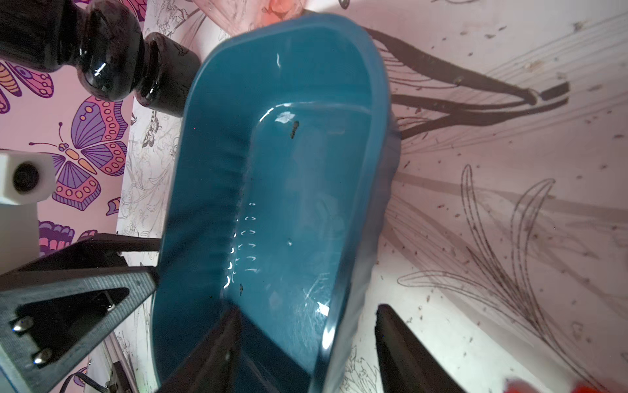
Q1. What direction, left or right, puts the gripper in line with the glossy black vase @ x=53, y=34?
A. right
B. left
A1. B

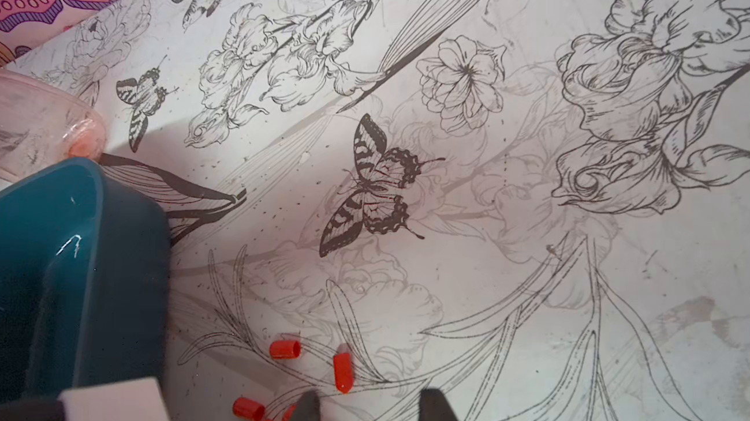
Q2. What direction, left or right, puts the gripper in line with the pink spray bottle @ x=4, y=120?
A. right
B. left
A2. B

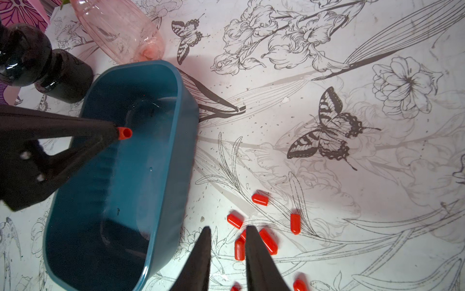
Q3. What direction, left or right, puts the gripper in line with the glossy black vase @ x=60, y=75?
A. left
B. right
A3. A

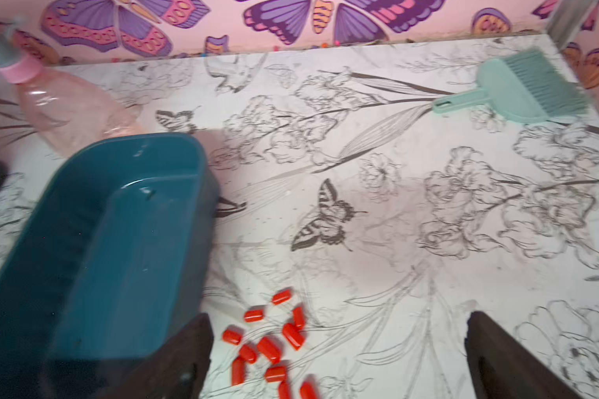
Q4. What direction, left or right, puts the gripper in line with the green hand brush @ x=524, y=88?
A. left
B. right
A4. B

